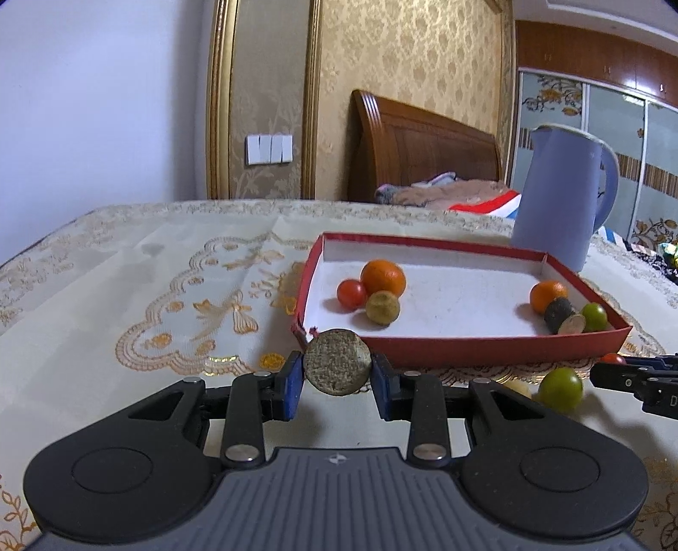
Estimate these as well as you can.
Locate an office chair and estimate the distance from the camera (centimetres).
Office chair not visible.

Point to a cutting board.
Cutting board not found.

